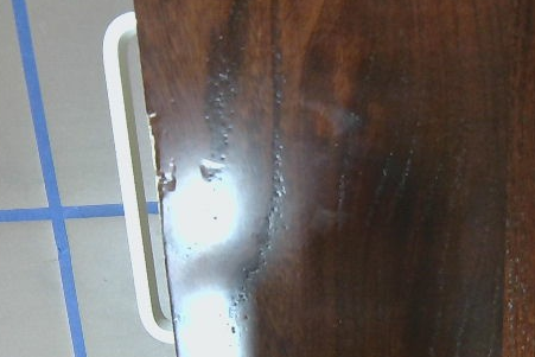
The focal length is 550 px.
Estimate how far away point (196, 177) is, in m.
0.23
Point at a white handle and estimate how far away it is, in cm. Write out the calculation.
Position in the image: (122, 29)
Opposite edges: (116, 18), (155, 337)
Size in pixels = sqrt((155 - 116)^2 + (337 - 18)^2) = 321 px
Physical size ≈ 16.3 cm
Depth = focal length * physical size / size in pixels = 550 * 16.3 / 321 = 27.9 cm
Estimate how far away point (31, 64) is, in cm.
42.1
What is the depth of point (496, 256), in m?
0.24
